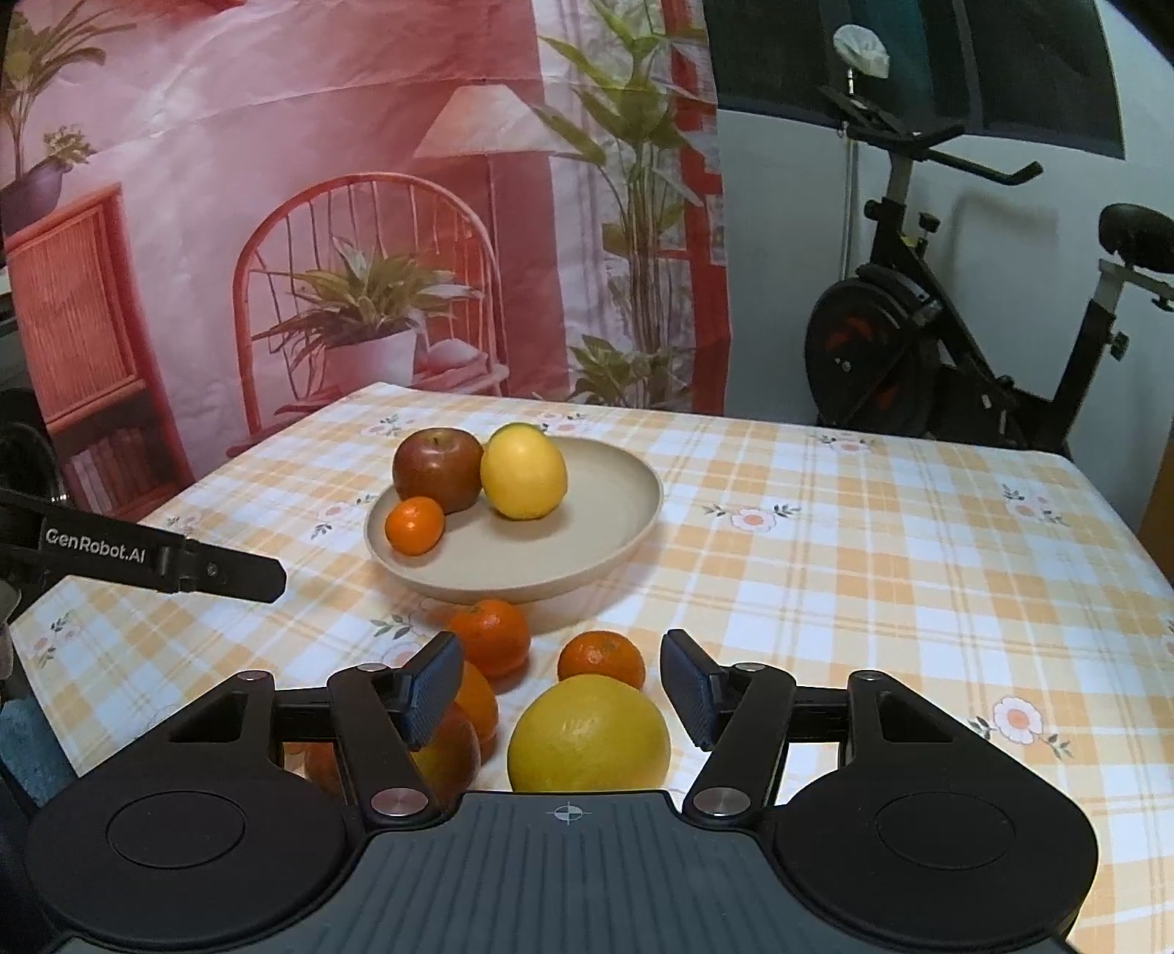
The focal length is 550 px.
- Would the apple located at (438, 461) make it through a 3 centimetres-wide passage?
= No
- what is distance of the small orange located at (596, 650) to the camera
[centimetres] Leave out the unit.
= 22.9
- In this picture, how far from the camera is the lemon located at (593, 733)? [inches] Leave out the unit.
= 6.5
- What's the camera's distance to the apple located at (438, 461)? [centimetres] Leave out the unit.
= 36.0
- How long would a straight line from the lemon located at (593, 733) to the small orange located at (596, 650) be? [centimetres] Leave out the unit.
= 6.5
